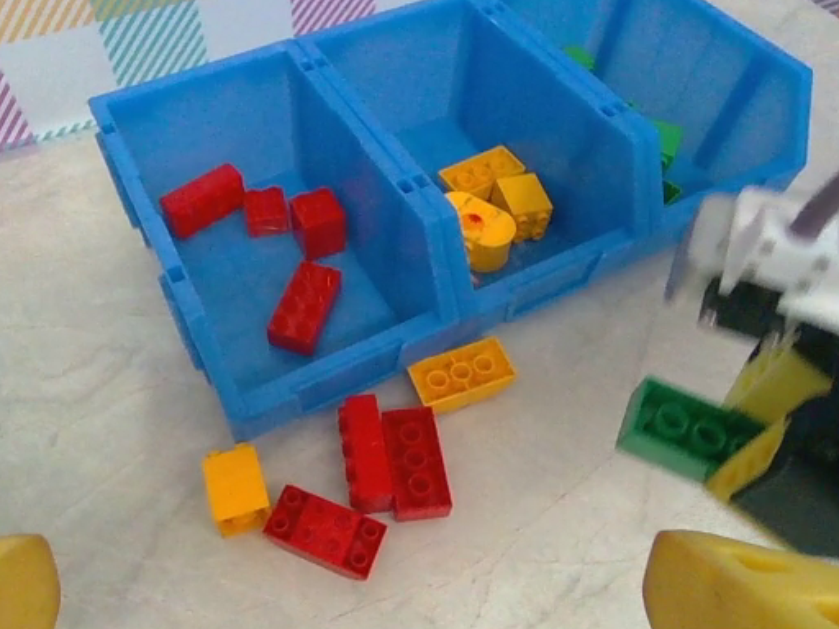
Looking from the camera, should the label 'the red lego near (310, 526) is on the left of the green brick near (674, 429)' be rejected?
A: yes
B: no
B
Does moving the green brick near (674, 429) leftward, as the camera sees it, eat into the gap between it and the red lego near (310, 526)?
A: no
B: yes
B
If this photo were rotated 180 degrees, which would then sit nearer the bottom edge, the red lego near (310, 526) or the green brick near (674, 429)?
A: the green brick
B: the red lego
A
